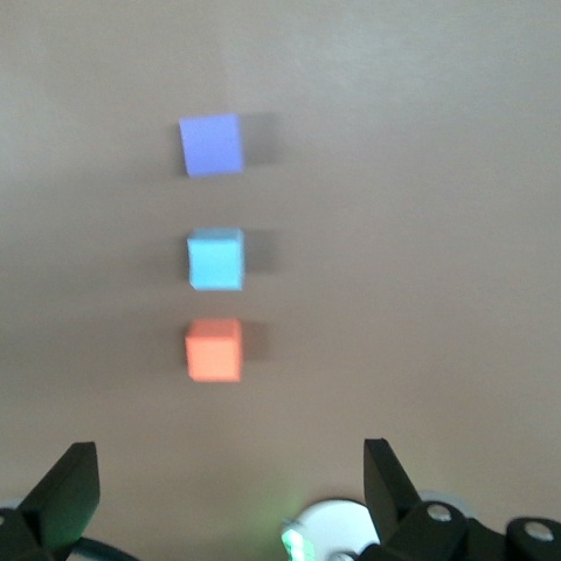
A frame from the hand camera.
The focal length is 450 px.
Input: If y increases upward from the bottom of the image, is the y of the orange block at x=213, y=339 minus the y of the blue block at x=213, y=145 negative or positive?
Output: negative
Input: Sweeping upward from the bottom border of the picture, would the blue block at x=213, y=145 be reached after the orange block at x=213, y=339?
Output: yes
